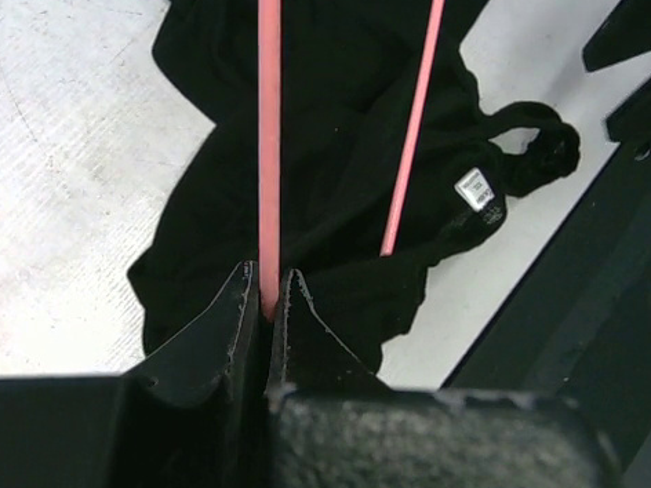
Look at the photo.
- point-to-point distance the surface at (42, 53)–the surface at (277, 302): 13 in
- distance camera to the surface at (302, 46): 15 in
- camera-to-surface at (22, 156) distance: 13 in
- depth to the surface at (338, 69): 14 in
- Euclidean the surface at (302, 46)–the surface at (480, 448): 15 in
